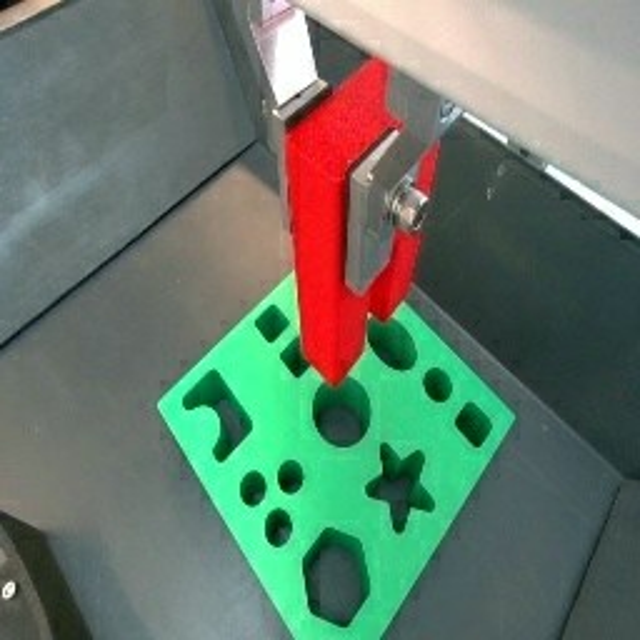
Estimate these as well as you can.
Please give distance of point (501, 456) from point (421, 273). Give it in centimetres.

16.9 cm.

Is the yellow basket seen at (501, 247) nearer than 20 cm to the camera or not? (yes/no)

The camera can't see the yellow basket from here.

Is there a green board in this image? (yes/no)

Yes.

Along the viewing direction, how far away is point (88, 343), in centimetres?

43.2 cm.

